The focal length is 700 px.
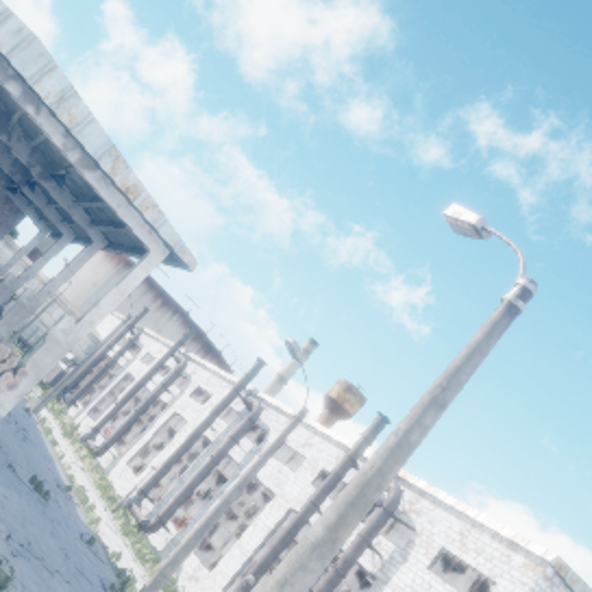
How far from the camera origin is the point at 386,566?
103 ft

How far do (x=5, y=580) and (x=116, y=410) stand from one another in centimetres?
4364

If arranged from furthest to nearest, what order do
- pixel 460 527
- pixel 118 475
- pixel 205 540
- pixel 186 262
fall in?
pixel 118 475, pixel 205 540, pixel 460 527, pixel 186 262

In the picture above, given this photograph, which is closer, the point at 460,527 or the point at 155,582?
the point at 155,582

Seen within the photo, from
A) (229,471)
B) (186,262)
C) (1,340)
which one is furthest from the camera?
(229,471)

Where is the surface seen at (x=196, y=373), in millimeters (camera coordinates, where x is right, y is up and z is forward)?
(-8174, -5783, 55781)

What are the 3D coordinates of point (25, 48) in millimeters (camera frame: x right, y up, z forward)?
(-6607, 6007, 15497)

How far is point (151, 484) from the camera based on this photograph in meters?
45.3

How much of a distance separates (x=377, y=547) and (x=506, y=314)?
25.4 m

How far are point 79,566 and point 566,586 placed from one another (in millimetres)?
17078

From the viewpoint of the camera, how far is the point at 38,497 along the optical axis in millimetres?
25326

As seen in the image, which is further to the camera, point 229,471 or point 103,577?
point 229,471

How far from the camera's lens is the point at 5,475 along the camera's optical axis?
23.7 metres

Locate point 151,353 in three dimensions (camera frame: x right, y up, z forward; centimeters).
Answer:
(-1378, -506, 6469)

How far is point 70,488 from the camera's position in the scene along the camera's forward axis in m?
32.1

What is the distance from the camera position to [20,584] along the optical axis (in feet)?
53.6

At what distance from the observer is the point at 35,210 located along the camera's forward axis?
35.1 m

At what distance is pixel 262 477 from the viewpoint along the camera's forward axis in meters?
40.9

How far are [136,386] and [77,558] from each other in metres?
35.1

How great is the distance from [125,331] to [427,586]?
155 feet

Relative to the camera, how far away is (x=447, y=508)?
31.9m

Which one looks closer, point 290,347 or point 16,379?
point 16,379

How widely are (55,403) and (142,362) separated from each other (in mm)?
9132
